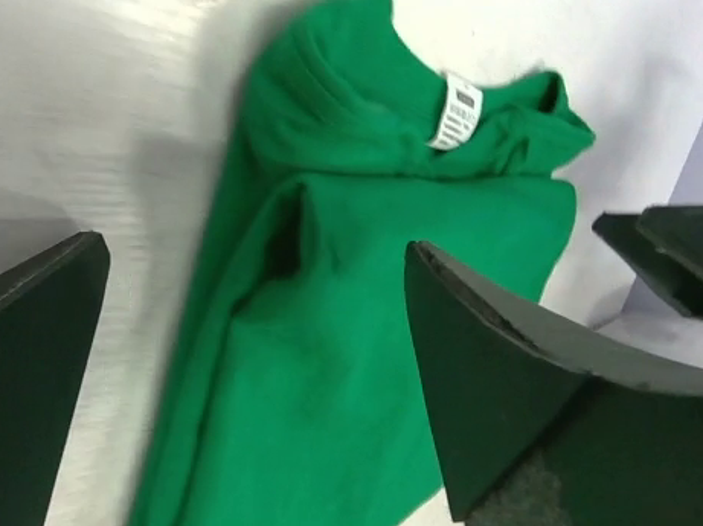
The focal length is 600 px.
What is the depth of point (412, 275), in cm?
14.2
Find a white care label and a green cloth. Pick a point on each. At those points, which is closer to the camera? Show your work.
White care label: at (464, 99), depth ≈ 25.1 cm
Green cloth: at (292, 439), depth ≈ 20.7 cm
Comparison: 20.7 < 25.1
Closer: green cloth
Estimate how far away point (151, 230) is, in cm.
16.7
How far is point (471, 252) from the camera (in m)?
0.236
